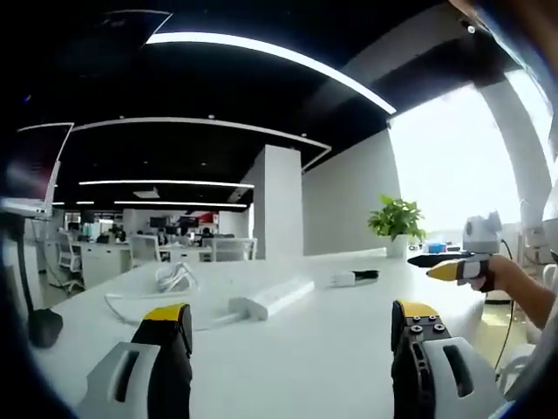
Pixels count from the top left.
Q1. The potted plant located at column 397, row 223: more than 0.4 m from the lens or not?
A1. Yes.

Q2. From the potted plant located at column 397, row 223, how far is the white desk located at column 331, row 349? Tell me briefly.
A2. Best guess: 0.93 m.

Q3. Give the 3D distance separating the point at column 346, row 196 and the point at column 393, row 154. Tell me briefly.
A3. That's roughly 1.28 m.

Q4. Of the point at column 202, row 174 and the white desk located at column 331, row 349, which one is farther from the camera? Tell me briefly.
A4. That's the point at column 202, row 174.

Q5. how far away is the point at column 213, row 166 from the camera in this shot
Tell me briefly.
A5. The depth is 4.38 m.

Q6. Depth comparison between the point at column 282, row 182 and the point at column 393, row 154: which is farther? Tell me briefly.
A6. The point at column 282, row 182 is further.

